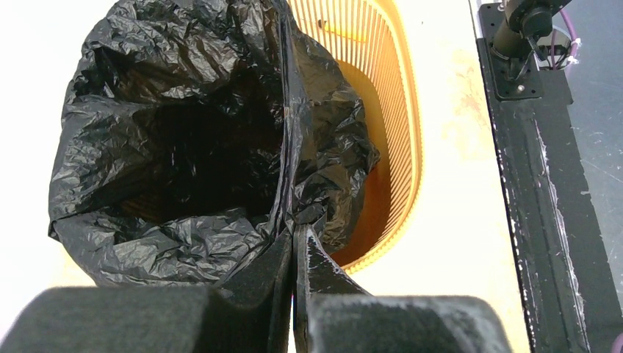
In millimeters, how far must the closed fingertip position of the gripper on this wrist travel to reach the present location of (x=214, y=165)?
231

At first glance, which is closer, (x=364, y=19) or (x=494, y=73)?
(x=364, y=19)

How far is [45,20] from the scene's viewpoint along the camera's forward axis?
1.784 feet

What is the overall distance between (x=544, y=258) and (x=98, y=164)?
0.522 meters

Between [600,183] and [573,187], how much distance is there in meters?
0.038

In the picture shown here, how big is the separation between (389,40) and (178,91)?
0.183 metres

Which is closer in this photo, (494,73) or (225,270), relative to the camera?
(225,270)

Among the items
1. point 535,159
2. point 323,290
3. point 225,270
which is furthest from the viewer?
point 535,159

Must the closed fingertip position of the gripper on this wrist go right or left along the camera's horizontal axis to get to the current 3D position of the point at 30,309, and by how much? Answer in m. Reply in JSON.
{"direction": "left", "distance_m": 0.022}

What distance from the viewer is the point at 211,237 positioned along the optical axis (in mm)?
178

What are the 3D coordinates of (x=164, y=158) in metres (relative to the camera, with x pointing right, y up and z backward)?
(-0.128, 0.017, -0.265)

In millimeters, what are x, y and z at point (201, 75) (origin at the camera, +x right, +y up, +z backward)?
(-101, 91, -275)

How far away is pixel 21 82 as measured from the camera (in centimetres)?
50.1

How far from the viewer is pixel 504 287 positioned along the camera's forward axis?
0.424 metres

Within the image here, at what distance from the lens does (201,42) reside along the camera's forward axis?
27.2 cm

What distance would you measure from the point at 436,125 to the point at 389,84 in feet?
0.941

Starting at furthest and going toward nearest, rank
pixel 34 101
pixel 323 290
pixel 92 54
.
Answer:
pixel 34 101, pixel 92 54, pixel 323 290

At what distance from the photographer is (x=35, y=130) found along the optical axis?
1.703 ft

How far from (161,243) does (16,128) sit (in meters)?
0.506

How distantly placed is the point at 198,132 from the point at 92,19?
54.9 cm

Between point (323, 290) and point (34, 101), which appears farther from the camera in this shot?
point (34, 101)

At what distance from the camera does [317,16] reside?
0.293 metres

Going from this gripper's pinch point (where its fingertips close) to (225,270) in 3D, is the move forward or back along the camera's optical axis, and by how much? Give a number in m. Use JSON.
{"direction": "forward", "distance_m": 0.020}

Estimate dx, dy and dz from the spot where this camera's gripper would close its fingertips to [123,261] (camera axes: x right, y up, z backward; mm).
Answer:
(-102, -23, -30)

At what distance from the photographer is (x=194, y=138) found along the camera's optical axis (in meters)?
0.309

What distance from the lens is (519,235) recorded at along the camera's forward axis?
441mm

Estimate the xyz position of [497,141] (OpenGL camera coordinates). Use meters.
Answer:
(0.283, 0.059, -0.491)
